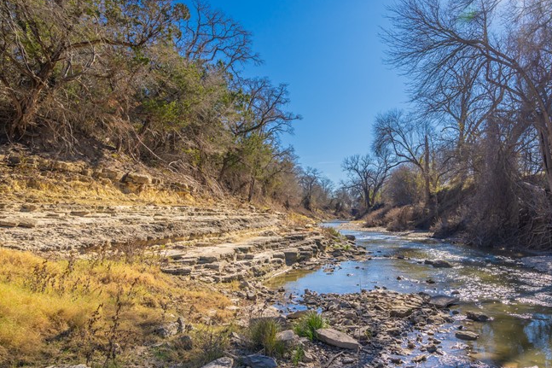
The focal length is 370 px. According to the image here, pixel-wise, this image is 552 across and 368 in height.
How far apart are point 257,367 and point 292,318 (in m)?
2.26

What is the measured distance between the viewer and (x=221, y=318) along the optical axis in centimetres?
600

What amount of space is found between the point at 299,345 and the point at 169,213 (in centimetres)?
1024

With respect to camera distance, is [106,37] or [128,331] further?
[106,37]

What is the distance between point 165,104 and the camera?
1825 cm

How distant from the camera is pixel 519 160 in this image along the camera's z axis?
15995 millimetres

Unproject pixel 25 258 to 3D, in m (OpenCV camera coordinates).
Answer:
(-3.61, 1.04, 6.44)

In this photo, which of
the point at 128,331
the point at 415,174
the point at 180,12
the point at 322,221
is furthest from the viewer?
the point at 322,221

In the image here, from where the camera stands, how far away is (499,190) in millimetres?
16241

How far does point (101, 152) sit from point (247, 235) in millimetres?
6450

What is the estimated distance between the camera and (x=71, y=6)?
11242 millimetres

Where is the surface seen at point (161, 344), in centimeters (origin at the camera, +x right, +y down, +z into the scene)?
(-121, 177, 469)

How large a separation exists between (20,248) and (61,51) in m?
6.77

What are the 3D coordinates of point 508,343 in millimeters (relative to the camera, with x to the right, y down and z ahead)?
(3475, 2369, 5290)

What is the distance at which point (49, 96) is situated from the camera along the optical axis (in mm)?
12756

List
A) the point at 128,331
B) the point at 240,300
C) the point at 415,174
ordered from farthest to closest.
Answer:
the point at 415,174, the point at 240,300, the point at 128,331

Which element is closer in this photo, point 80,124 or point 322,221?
point 80,124

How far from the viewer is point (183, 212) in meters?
15.5

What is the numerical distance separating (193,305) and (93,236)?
4.46 m

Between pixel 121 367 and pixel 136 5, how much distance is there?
17.0 meters

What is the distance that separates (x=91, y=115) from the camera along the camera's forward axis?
623 inches

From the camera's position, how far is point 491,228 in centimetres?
1672

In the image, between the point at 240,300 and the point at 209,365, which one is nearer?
the point at 209,365
